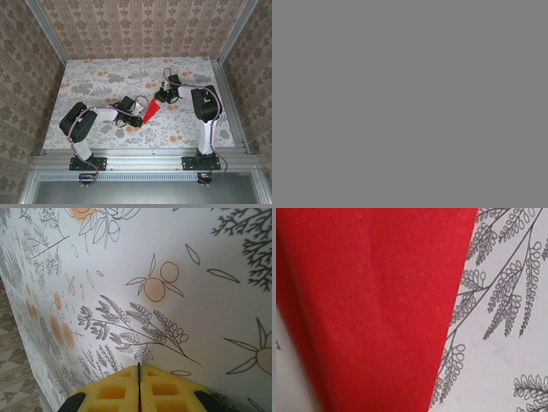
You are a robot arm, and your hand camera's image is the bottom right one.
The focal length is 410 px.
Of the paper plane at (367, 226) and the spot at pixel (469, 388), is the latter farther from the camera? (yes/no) yes
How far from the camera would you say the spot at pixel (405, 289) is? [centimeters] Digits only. 8.6
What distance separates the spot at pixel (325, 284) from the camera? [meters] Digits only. 0.079
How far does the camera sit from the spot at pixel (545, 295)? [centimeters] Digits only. 12.5
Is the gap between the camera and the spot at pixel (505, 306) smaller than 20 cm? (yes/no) yes
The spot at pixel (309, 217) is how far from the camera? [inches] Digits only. 3.0
